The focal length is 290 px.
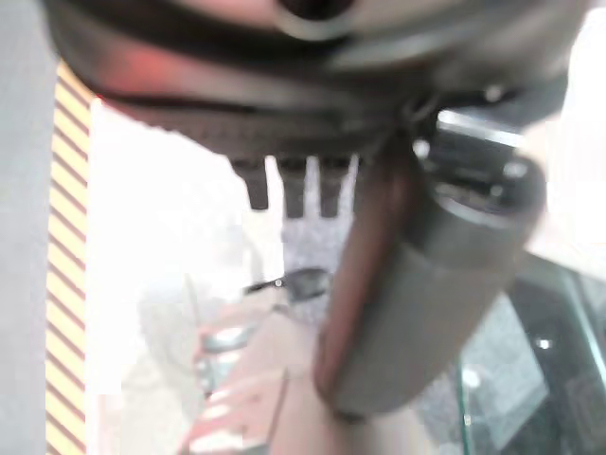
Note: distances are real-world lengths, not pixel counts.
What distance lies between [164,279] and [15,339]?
0.952 ft

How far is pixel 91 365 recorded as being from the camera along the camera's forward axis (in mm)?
555

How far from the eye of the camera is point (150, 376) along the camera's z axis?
0.566 m

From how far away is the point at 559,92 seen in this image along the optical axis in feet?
0.156

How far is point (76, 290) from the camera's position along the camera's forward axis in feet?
1.855

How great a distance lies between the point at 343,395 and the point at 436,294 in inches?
1.77

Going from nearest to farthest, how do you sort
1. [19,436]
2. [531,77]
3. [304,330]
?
[531,77] < [304,330] < [19,436]

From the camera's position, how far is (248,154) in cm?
7.7

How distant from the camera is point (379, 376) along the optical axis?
0.066 m

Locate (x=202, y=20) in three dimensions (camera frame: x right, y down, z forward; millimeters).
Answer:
(-15, -29, 37)

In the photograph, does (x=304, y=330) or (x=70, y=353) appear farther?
(x=70, y=353)

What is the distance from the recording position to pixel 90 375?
55.3cm

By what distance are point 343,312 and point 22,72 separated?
0.893 meters

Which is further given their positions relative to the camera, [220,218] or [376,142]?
[220,218]

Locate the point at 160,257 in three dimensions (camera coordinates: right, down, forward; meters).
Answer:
(-0.324, 0.037, 0.594)

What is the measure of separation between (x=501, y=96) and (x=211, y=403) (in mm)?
131

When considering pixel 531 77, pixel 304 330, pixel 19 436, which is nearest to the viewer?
pixel 531 77

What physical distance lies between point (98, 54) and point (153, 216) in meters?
0.638

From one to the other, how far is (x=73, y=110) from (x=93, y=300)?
15.72 inches

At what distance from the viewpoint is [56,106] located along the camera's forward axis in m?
0.593

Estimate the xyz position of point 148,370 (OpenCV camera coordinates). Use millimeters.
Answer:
(-334, 259, 567)

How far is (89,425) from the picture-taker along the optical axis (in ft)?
1.784

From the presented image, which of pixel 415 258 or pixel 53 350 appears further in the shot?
pixel 53 350
